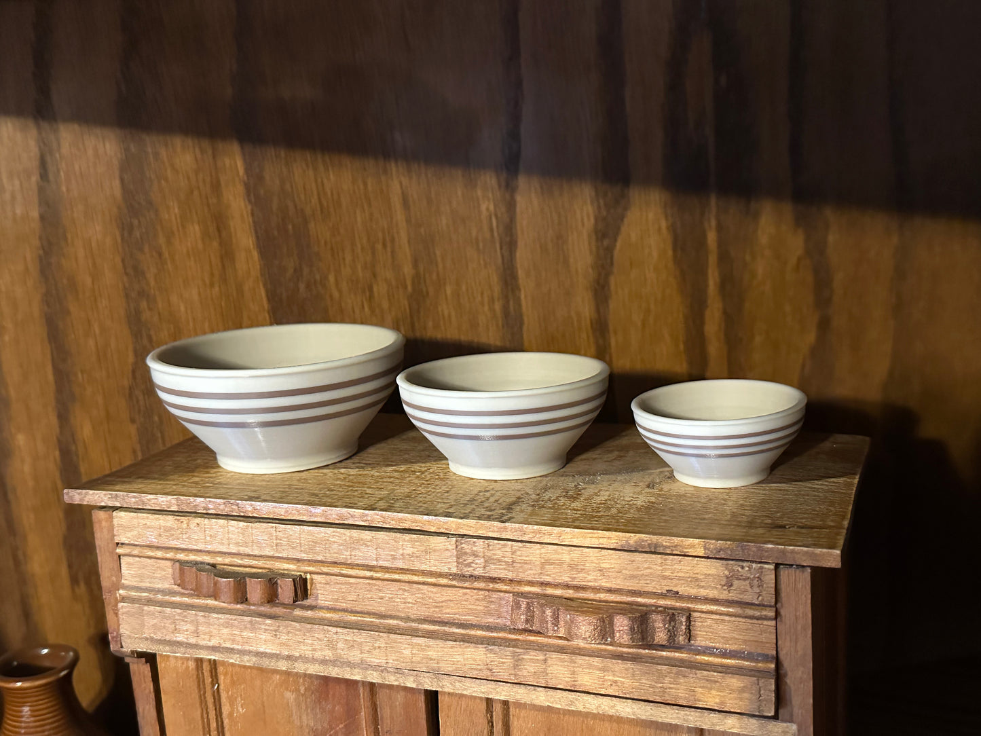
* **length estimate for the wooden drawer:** 68 millimetres
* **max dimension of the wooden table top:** 85 millimetres
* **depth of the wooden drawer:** 155 millimetres
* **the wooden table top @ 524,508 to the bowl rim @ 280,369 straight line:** 31 millimetres
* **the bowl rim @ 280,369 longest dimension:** 29 millimetres
